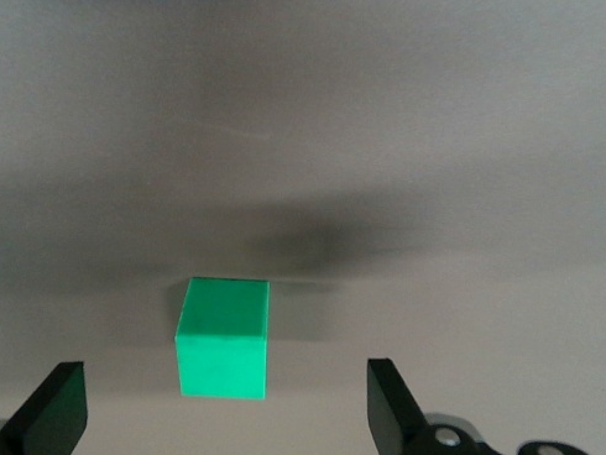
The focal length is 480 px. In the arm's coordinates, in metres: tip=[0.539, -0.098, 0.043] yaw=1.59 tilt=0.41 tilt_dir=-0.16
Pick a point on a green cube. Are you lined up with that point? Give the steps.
Green cube: at (221, 334)
Where the gripper would land: (241, 270)
Offset right in the picture: about -0.005 m
Offset up in the picture: about -0.007 m
Picture right, in the arm's axes = (cos(yaw), sin(yaw)) = (cos(1.59), sin(1.59)) = (-0.019, 1.000)
Picture up, in the arm's axes = (-sin(yaw), cos(yaw)) = (-1.000, -0.019)
Move = offset right * picture right + offset up * picture up = -0.005 * (-0.019, 1.000) + (-0.007) * (-1.000, -0.019) = (0.007, -0.005) m
Target = tip + move = (0.539, -0.098) + (0.007, -0.005) = (0.546, -0.103) m
Distance to move = sqrt(0.007^2 + (-0.005)^2) = 0.009 m
Lined up (within 0.02 m)? 0.009 < 0.02, so yes
